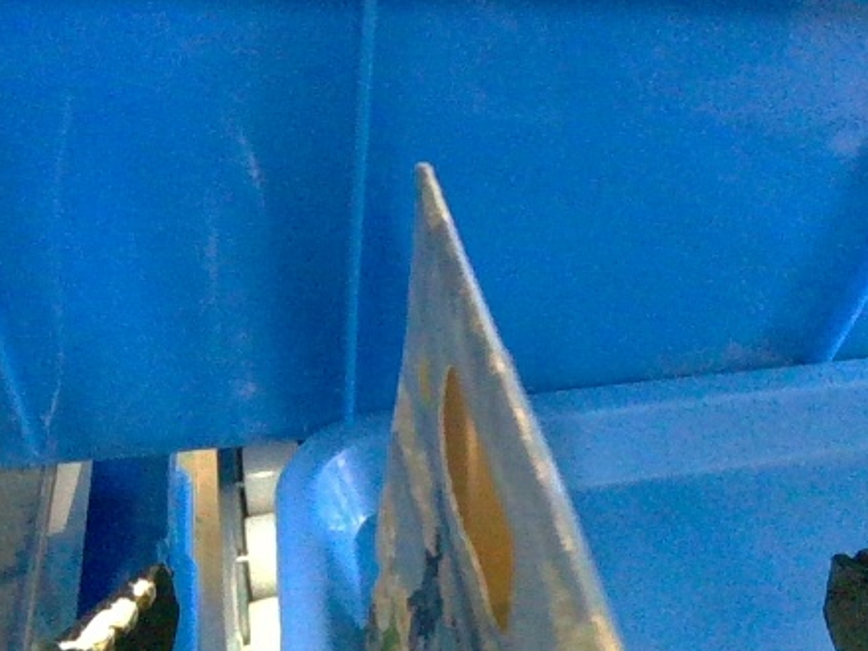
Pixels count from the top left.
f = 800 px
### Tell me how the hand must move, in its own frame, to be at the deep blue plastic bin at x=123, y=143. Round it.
It's 0.09 metres to the left, 0.03 metres up and 0.12 metres forward.

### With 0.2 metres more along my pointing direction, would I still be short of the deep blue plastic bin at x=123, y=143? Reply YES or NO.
NO

